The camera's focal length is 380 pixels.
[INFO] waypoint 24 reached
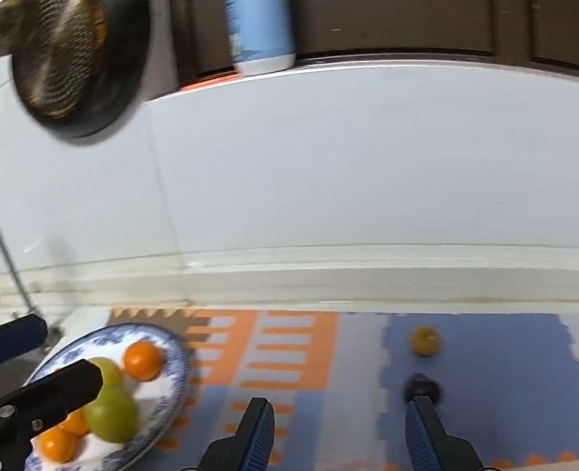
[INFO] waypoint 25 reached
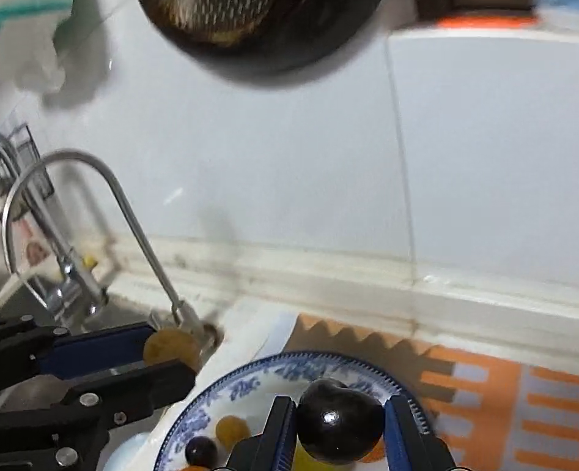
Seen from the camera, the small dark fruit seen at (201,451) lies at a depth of 243 millimeters.
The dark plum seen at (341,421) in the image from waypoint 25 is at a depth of 106 millimeters.
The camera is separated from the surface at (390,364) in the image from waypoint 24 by 305 millimeters.
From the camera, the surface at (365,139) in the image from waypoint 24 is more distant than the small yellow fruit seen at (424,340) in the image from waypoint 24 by 46 millimeters.
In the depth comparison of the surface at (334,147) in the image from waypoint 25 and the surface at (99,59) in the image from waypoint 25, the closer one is the surface at (334,147) in the image from waypoint 25.
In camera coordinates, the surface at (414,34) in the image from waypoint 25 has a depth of 209 millimeters.
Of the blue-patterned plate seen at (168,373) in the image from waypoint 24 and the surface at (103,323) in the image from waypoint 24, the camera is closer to the blue-patterned plate seen at (168,373) in the image from waypoint 24.
